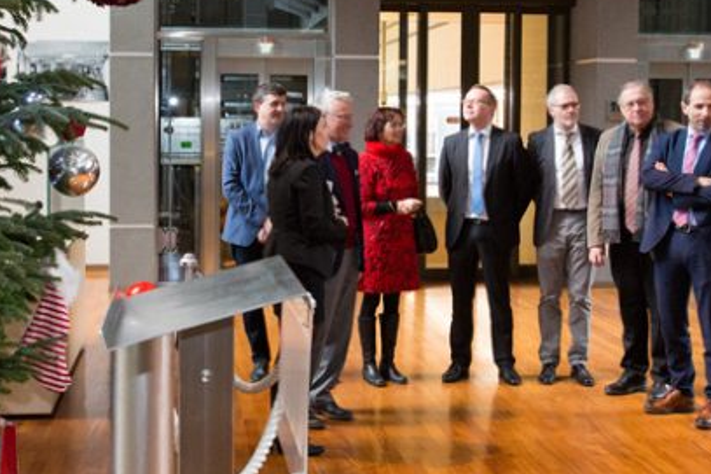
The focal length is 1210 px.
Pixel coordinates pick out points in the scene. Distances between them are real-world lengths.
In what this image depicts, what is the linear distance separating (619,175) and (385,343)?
1.64 meters

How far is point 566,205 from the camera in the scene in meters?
6.88

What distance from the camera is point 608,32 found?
1136cm

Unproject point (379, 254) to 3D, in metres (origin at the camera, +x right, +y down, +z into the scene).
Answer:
(0.13, 0.09, 6.66)

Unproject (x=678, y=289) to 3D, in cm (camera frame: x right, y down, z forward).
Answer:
(162, 26, 619)

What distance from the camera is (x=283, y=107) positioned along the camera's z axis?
673cm

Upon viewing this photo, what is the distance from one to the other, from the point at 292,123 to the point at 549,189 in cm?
202

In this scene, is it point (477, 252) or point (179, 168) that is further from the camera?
point (179, 168)

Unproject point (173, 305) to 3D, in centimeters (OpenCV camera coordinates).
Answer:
(-35, 13, 235)

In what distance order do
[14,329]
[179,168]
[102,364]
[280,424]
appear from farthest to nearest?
[179,168] > [102,364] > [14,329] > [280,424]

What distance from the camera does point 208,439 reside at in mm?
2293

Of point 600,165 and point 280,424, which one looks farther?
point 600,165

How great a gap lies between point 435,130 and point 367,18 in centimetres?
148

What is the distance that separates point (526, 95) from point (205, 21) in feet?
10.8

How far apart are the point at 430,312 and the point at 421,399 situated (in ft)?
10.5

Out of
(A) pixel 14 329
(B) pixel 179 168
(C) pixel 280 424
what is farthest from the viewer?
(B) pixel 179 168

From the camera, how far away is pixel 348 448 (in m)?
5.64

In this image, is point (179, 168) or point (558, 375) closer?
point (558, 375)

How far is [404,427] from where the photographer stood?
237 inches

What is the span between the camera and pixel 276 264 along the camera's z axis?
281cm

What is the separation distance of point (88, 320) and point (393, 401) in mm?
3566

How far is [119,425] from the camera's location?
10.9ft

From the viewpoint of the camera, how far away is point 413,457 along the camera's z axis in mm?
5504
